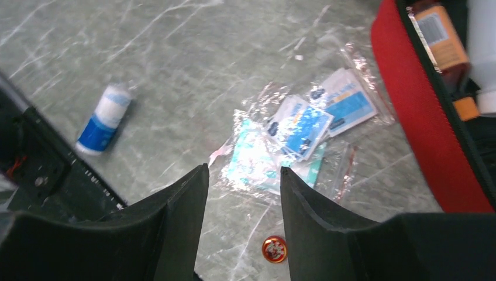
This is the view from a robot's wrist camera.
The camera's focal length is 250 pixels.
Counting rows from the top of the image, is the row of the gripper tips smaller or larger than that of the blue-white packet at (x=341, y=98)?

larger

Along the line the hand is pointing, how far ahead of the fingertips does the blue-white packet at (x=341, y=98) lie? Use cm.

10.7 cm

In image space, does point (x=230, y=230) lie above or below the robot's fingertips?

below

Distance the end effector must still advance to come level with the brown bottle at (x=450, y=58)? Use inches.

3.4 in

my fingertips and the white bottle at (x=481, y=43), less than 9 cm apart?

no

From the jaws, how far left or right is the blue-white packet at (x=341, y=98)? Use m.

0.092 m right

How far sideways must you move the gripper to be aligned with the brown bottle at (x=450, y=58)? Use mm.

153 mm right

